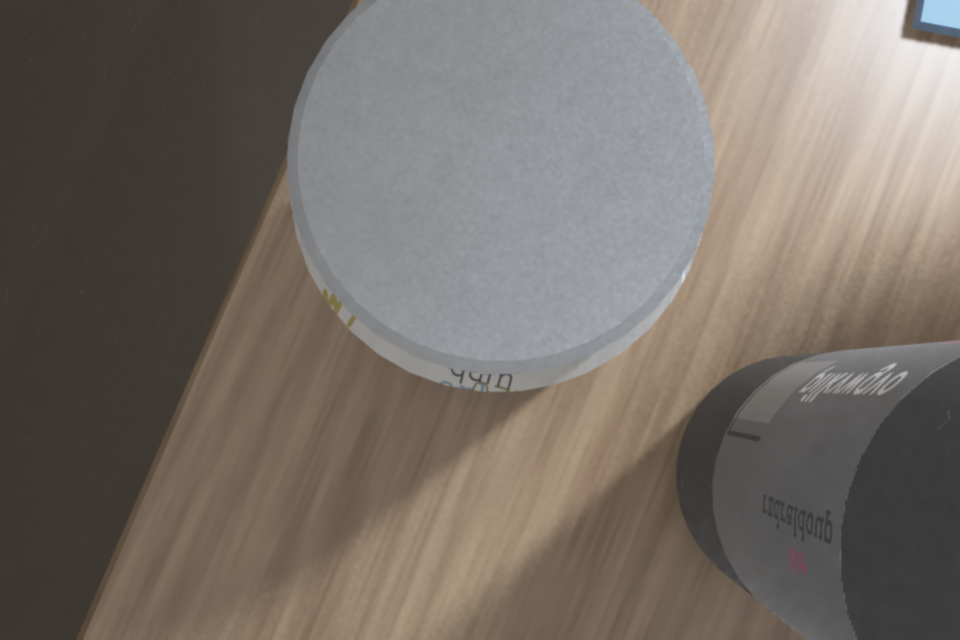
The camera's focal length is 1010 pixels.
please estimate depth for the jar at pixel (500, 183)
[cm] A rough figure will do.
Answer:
16 centimeters
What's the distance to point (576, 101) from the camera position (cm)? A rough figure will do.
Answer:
16 centimeters
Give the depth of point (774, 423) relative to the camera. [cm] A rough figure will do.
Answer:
18 centimeters
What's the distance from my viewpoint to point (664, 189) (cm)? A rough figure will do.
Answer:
16 centimeters
